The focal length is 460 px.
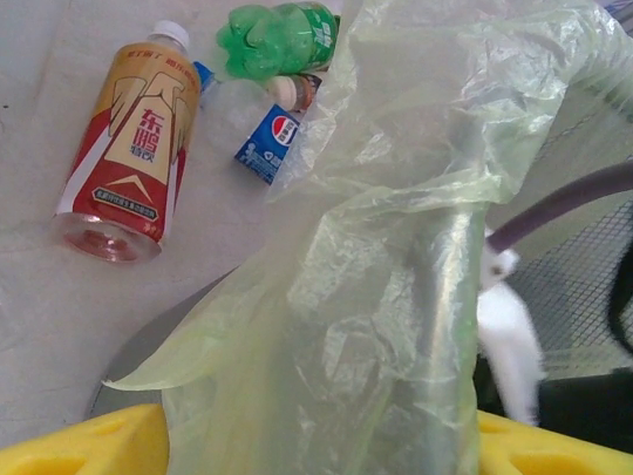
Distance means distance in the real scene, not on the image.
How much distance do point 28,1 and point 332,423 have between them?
333 millimetres

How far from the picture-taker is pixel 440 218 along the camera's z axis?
0.08 m

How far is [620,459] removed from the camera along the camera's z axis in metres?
0.07

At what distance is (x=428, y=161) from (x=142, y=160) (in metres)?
0.23

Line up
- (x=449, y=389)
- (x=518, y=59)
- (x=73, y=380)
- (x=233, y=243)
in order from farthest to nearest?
(x=233, y=243) → (x=73, y=380) → (x=518, y=59) → (x=449, y=389)

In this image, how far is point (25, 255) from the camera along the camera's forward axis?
10.95 inches

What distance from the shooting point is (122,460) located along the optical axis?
6.8 cm

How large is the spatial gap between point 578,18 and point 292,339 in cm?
9.4

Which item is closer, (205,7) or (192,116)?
(192,116)

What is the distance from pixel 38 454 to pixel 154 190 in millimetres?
225

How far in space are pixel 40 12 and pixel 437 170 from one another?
31.3cm

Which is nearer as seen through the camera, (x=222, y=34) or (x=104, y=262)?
(x=104, y=262)

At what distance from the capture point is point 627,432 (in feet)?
0.50

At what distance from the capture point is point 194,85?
13.00 inches

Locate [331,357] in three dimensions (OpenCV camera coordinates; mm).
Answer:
(2, 19, 73)

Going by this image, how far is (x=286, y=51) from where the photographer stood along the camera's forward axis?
0.41 metres

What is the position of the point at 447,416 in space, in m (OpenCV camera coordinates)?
(0.018, 0.024, 0.063)

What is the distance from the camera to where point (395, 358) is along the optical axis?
0.07m

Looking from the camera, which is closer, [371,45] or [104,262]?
[371,45]

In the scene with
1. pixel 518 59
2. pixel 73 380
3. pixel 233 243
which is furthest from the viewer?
pixel 233 243

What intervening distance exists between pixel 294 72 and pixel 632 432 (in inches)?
14.65

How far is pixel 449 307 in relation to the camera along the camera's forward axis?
0.07 m

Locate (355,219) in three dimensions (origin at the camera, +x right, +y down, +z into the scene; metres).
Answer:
(0.007, -0.003, 0.080)
